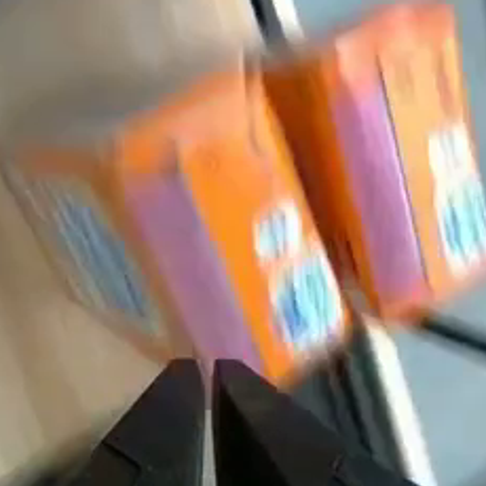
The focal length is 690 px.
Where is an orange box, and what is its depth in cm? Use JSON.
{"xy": [366, 89], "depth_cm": 15.5}
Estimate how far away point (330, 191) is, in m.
0.172
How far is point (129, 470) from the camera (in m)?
0.070
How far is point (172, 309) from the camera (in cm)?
15.5
